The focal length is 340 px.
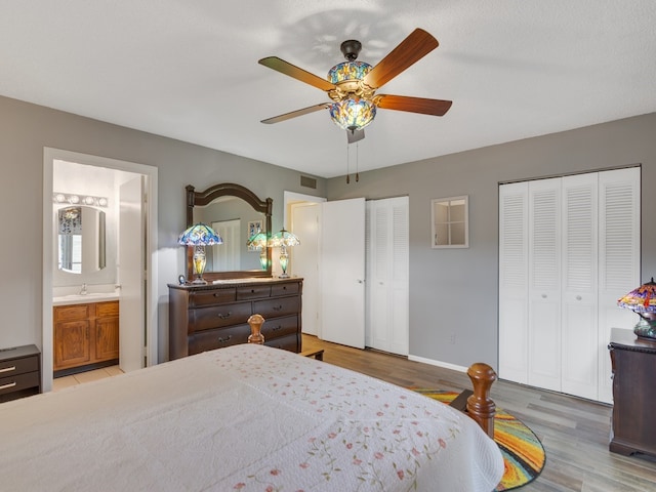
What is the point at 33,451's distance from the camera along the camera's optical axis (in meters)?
0.98

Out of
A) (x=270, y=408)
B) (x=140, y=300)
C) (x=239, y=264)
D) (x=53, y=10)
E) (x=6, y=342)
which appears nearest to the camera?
(x=270, y=408)

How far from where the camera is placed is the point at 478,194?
3.82 m

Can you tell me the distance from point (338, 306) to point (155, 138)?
3.17m

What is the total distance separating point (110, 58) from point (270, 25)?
1.06 meters

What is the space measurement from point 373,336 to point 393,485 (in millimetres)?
3954

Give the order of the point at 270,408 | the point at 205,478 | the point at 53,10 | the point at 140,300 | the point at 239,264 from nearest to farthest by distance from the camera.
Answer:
the point at 205,478, the point at 270,408, the point at 53,10, the point at 140,300, the point at 239,264

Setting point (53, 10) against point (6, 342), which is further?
point (6, 342)

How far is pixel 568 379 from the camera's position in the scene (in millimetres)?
3268

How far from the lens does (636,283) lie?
115 inches

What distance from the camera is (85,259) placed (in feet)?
13.7

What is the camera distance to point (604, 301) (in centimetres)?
308

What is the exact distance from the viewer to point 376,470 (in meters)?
0.93

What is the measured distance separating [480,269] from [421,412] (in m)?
2.88

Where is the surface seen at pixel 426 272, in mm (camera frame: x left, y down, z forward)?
(-1225, 324, 4207)

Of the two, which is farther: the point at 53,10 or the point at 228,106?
the point at 228,106

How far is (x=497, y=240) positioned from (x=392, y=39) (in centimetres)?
258

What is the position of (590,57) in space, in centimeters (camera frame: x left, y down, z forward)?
(-156, -112, 202)

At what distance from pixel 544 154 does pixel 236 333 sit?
355cm

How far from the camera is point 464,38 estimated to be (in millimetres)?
1837

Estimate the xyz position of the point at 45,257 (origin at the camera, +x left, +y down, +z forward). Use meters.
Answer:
(2.25, 0.09, 2.70)

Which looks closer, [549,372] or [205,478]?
[205,478]

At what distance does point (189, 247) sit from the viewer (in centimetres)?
357
